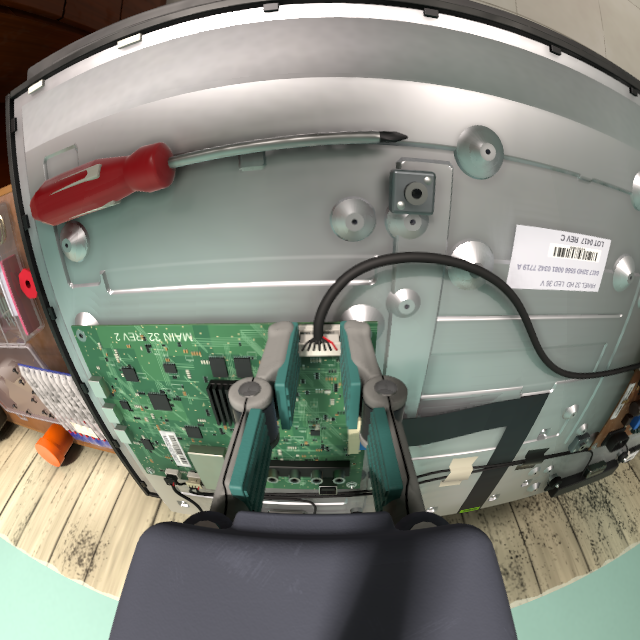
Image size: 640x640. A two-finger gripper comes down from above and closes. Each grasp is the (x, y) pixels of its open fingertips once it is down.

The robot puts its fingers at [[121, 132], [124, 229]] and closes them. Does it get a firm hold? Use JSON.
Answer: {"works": true}

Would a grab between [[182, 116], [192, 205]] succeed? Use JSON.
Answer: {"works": true}

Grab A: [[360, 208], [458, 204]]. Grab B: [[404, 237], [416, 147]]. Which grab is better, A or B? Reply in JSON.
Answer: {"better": "A", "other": "slips"}

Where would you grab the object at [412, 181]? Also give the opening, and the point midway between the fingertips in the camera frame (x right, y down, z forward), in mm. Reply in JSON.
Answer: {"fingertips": [[362, 201], [454, 206]], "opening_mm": 43, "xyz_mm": [41, -52, 131]}

